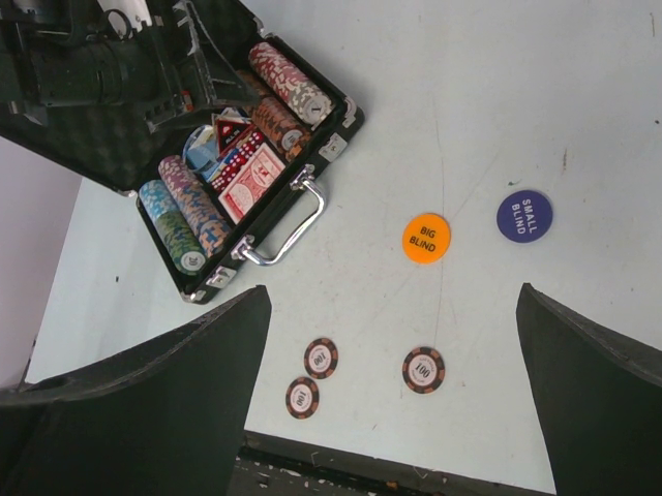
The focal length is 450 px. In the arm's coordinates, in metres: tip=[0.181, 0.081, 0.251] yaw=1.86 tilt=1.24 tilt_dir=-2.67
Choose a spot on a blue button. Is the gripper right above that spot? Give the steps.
Blue button: at (524, 217)
Where the gripper would land: (534, 348)
Gap right in the image ≈ 0.002 m
Gap up in the image ≈ 0.112 m
Image right, in the arm's axes = (cos(yaw), sin(yaw)) = (cos(1.86), sin(1.86)) = (-0.285, 0.958)
Image up, in the arm's axes = (-sin(yaw), cos(yaw)) = (-0.958, -0.285)
Move = gap right * image right + gap up * image up = 0.002 * (-0.285, 0.958) + 0.112 * (-0.958, -0.285) = (-0.108, -0.030) m
Target = tip + move = (0.181, 0.081) + (-0.108, -0.030) = (0.073, 0.051) m
Distance to move = sqrt((-0.108)^2 + (-0.030)^2) = 0.112 m
Lined up (within 0.02 m)? 0.112 >= 0.02, so no
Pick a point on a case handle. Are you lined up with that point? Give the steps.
Case handle: at (244, 253)
Where the gripper would land: (534, 348)
Gap right in the image ≈ -0.299 m
Gap up in the image ≈ 0.112 m
Image right, in the arm's axes = (cos(yaw), sin(yaw)) = (cos(1.86), sin(1.86)) = (-0.285, 0.958)
Image up, in the arm's axes = (-sin(yaw), cos(yaw)) = (-0.958, -0.285)
Move = gap right * image right + gap up * image up = -0.299 * (-0.285, 0.958) + 0.112 * (-0.958, -0.285) = (-0.022, -0.318) m
Target = tip + move = (0.181, 0.081) + (-0.022, -0.318) = (0.159, -0.237) m
Distance to move = sqrt((-0.022)^2 + (-0.318)^2) = 0.319 m
Lined up (within 0.02 m)? 0.319 >= 0.02, so no
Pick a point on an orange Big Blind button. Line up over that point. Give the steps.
Orange Big Blind button: at (426, 233)
Where the gripper would land: (534, 348)
Gap right in the image ≈ -0.091 m
Gap up in the image ≈ 0.112 m
Image right, in the arm's axes = (cos(yaw), sin(yaw)) = (cos(1.86), sin(1.86)) = (-0.285, 0.958)
Image up, in the arm's axes = (-sin(yaw), cos(yaw)) = (-0.958, -0.285)
Move = gap right * image right + gap up * image up = -0.091 * (-0.285, 0.958) + 0.112 * (-0.958, -0.285) = (-0.081, -0.119) m
Target = tip + move = (0.181, 0.081) + (-0.081, -0.119) = (0.100, -0.038) m
Distance to move = sqrt((-0.081)^2 + (-0.119)^2) = 0.144 m
Lined up before moving (within 0.02 m)? 0.144 >= 0.02, so no
